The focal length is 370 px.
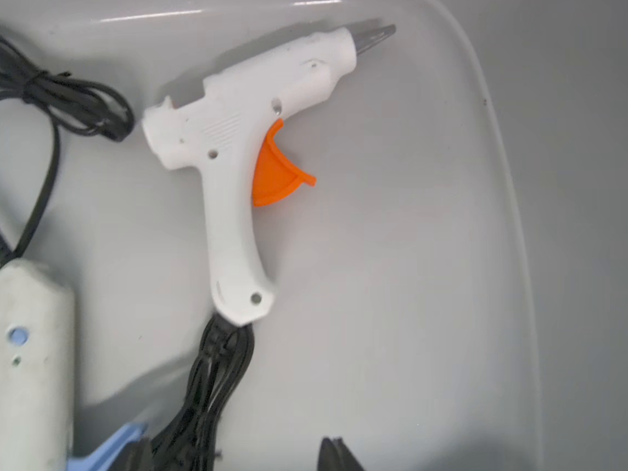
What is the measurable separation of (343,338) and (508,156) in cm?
10.5

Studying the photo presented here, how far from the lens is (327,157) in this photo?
19.2 cm

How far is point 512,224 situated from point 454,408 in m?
0.083

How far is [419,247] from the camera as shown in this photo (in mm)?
194

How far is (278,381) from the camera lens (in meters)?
0.179

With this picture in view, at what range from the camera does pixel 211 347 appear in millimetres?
157

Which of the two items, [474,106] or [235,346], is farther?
[474,106]

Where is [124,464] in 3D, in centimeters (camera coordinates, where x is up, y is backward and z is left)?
(-4.8, -7.3, 4.2)

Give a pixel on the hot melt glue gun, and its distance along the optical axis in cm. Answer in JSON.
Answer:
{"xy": [239, 152], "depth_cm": 16.6}

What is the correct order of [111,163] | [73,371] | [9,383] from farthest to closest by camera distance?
[111,163] → [73,371] → [9,383]

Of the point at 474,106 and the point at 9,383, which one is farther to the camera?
the point at 474,106

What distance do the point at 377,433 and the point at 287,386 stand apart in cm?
4.6

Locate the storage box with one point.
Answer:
[627, 209]

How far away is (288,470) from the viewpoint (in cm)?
17.5

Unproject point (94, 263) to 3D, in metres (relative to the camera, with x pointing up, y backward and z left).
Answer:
(-0.013, -0.170, 0.113)

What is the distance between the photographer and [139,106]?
18.0cm

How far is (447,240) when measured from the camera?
0.195 meters

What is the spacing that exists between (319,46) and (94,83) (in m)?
0.109

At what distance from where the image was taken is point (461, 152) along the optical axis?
196 millimetres
